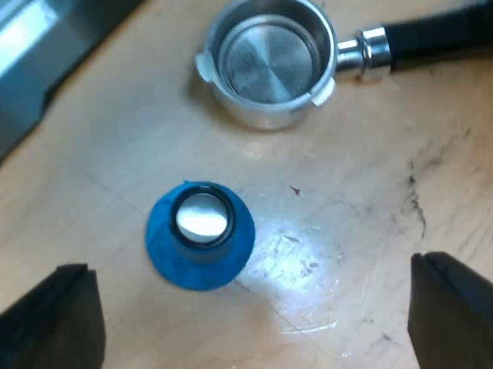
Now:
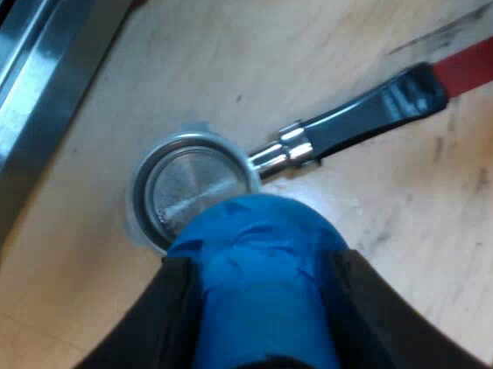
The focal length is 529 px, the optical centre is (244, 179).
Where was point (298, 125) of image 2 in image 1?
[380, 25]
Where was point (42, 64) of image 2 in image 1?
out of view
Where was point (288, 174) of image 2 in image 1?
[356, 79]
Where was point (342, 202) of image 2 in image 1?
[402, 121]
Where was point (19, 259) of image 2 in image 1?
[80, 95]
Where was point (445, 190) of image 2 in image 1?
out of view
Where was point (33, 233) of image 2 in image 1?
[100, 76]
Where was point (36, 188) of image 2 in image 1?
[113, 36]
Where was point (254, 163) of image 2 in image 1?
[329, 52]
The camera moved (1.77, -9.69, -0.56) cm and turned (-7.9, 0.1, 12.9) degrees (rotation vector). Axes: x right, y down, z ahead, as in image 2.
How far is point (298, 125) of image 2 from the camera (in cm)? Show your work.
Match in image 1: (380, 25)
Lens distortion: small
Without the rotation = (380, 25) rotated by (7.9, -0.1, -12.9) degrees = (338, -86)
Shift in y = -86 − 125 = -211 px
Pixels from centre = -86 − 179 = -265 px
Depth = (focal length × move down − pixels from centre × move ahead) / shift = (529 × (-9.69) − (-265) × (-0.56)) / (-211) = (-5126.01 − 148.4) / (-211) = -5274.41 / (-211) = 25.0 cm
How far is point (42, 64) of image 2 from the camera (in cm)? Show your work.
Match in image 1: out of view, so can't triangulate
Depth ≈ 22.0 cm
